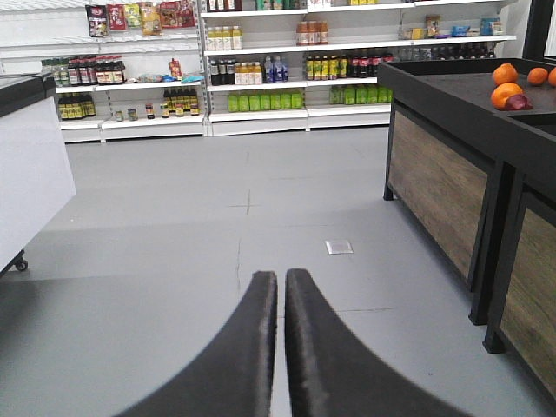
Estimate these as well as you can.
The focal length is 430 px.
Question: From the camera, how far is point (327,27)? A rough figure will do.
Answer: 386 centimetres.

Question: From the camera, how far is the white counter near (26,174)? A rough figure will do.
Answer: 151 centimetres.

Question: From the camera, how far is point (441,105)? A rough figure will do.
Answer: 149 centimetres.

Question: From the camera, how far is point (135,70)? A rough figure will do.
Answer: 405 centimetres.

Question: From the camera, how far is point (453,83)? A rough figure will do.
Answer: 195 centimetres.

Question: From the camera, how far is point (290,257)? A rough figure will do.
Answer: 195 centimetres.

